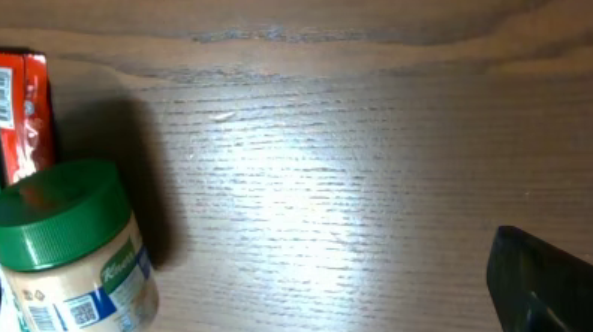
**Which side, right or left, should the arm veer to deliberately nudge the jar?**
left

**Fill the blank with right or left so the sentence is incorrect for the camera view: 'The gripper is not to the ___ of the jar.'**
right

